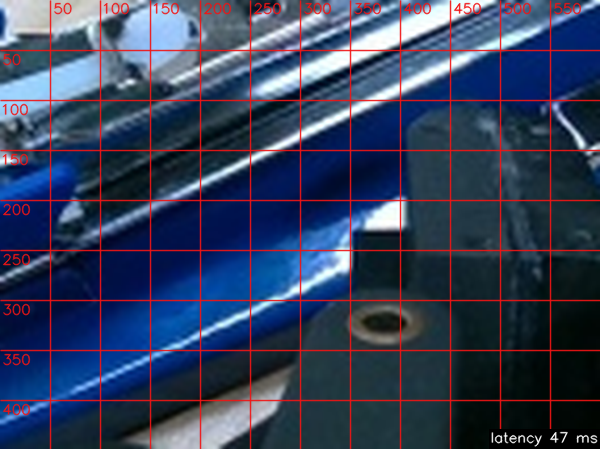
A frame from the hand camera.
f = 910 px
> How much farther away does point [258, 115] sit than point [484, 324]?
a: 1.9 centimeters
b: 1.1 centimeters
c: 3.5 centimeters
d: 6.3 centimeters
c: 3.5 centimeters
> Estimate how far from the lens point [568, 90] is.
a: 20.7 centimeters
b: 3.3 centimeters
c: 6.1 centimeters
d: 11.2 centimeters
d: 11.2 centimeters
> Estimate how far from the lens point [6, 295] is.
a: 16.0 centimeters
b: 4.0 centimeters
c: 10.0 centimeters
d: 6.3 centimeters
c: 10.0 centimeters
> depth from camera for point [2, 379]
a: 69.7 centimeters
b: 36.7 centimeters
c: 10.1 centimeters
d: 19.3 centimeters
c: 10.1 centimeters
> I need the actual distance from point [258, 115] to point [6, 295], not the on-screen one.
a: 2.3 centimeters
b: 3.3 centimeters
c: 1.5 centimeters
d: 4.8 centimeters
b: 3.3 centimeters
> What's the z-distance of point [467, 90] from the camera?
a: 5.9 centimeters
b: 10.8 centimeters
b: 10.8 centimeters
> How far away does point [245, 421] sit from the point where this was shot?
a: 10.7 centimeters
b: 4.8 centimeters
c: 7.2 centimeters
a: 10.7 centimeters
